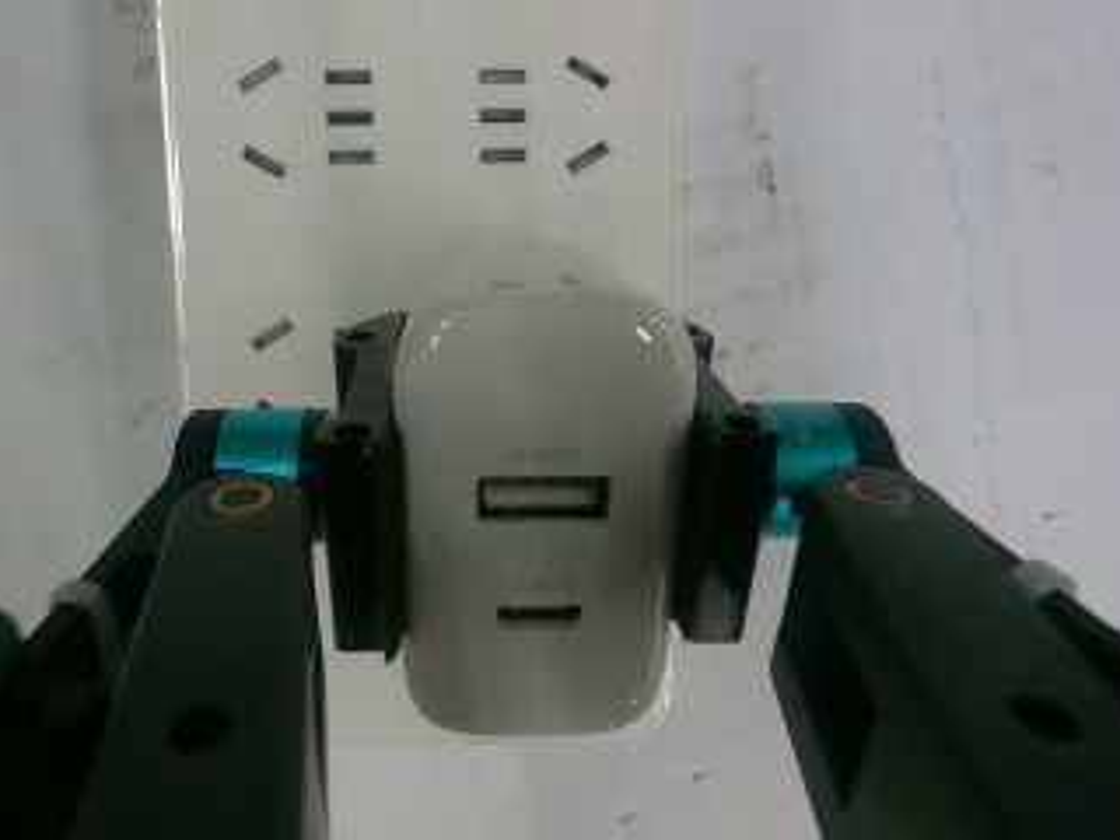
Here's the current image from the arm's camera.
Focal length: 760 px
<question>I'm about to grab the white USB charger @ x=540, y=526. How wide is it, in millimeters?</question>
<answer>30 mm.</answer>
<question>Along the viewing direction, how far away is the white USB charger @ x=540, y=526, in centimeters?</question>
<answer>8.6 cm.</answer>
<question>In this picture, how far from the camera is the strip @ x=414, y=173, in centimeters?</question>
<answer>12.7 cm.</answer>
